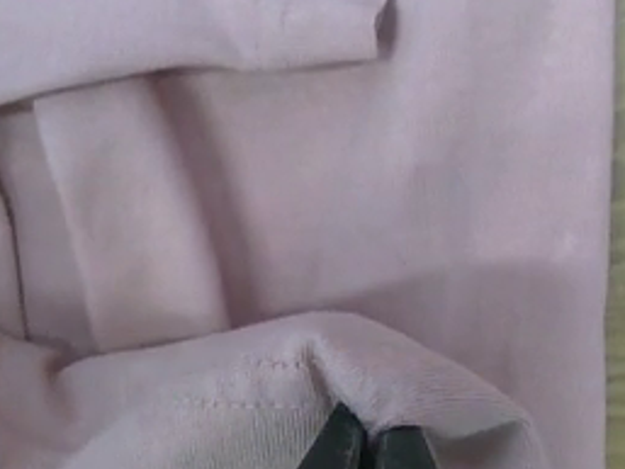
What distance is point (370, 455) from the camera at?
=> 12.4 centimeters
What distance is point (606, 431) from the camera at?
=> 20.0 centimeters
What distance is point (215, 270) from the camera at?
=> 20.8 centimeters
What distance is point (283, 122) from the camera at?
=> 20.9 centimeters
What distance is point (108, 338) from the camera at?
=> 21.1 centimeters
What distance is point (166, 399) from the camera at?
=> 16.0 centimeters
